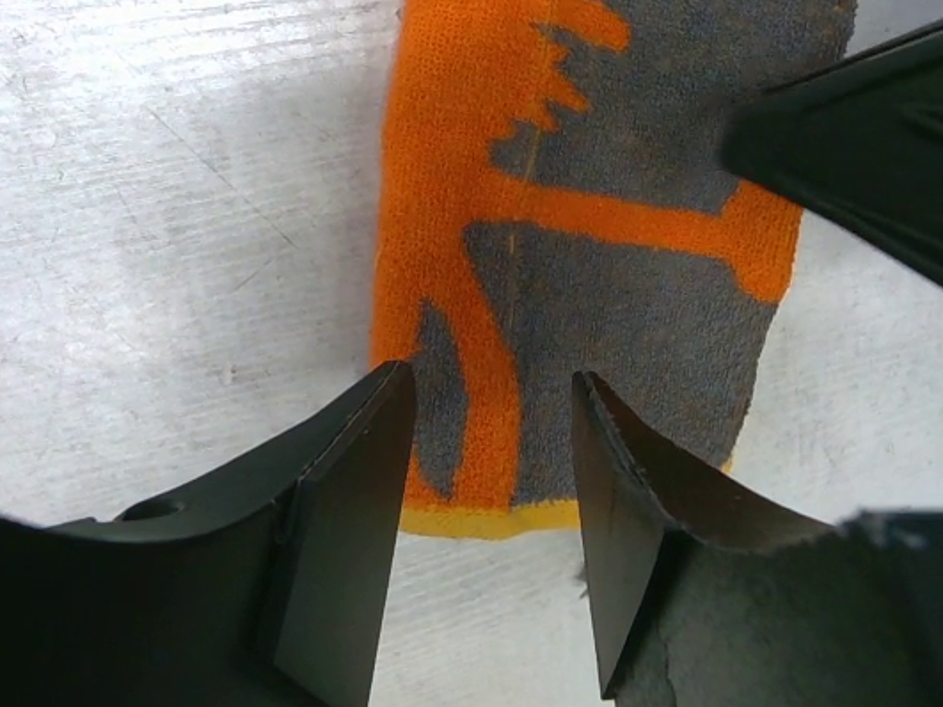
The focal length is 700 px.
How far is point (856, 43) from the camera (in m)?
0.217
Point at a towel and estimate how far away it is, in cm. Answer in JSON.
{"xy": [597, 11], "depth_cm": 18.3}
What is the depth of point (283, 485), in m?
0.083
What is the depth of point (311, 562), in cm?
8.1
